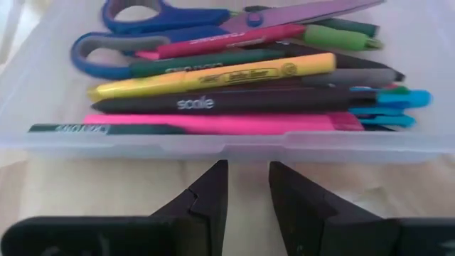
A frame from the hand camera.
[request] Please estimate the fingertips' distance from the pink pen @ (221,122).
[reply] 26mm, roughly.
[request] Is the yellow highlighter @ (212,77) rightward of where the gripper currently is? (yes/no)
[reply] no
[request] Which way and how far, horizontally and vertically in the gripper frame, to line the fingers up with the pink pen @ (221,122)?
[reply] It's 14mm left and 21mm up.
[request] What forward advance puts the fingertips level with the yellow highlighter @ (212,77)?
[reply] The yellow highlighter @ (212,77): 15mm.
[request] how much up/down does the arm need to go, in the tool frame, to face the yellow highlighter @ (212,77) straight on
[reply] Offset is 41mm up.
